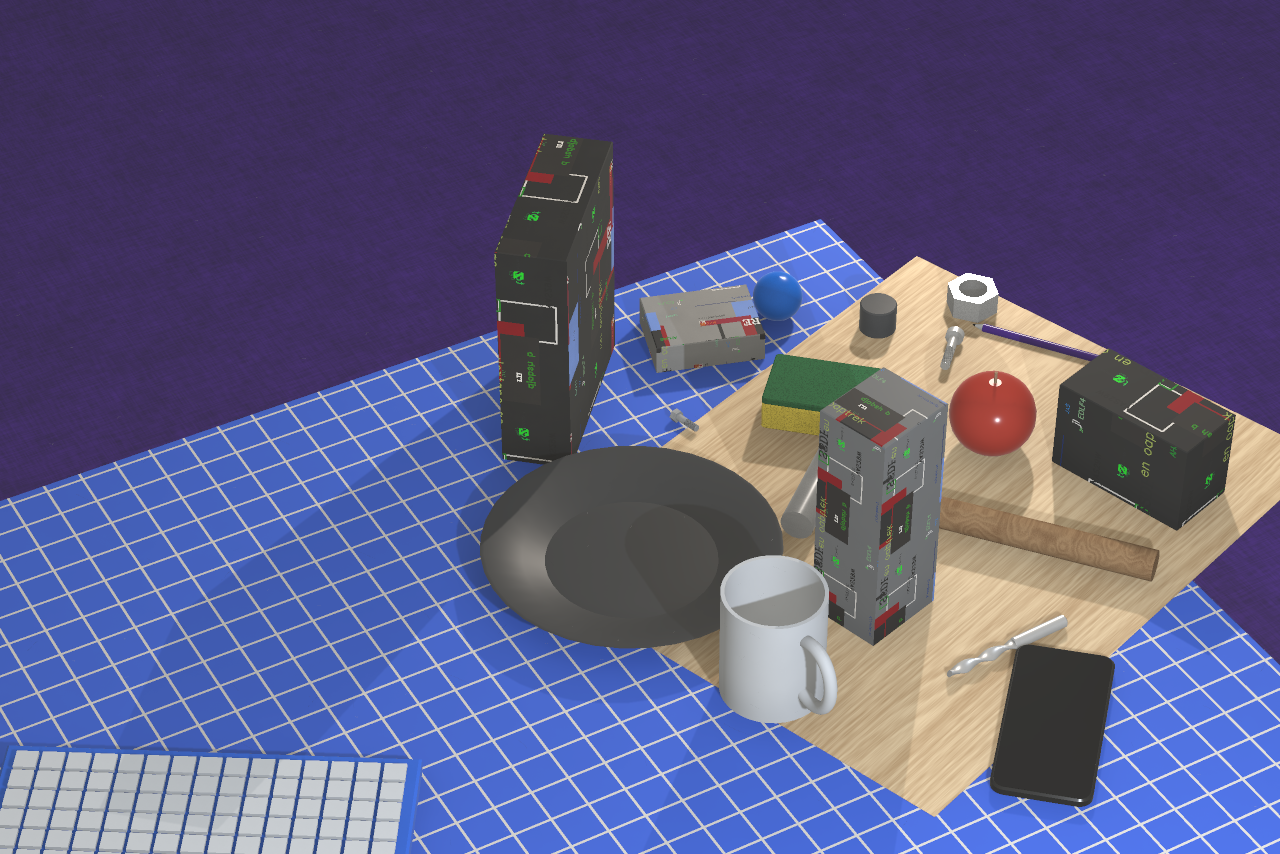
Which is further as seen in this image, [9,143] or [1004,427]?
[9,143]

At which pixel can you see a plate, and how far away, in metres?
(624,544), 2.520 metres

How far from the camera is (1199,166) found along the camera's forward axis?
430.2cm

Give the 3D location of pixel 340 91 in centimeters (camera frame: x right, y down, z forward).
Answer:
(-41.1, -46.0, 444.5)

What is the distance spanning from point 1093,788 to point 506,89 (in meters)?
2.309

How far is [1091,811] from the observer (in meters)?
2.307

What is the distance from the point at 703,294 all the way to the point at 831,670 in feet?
1.672

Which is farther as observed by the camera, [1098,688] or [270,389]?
[270,389]

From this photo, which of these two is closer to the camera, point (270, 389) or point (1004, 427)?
point (1004, 427)

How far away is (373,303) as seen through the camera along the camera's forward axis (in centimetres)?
407.9

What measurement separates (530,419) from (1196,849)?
0.638m

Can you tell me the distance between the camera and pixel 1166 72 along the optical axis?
4.475 metres

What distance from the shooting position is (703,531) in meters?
2.531

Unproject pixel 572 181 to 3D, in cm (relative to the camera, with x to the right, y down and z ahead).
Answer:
(-5.3, -19.3, 254.3)

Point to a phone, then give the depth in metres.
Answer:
[1053, 726], 2.360 metres

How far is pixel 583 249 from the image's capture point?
252.3 centimetres

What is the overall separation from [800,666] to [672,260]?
6.051 ft

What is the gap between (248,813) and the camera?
2284mm

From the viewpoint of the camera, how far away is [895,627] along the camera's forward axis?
96.40 inches
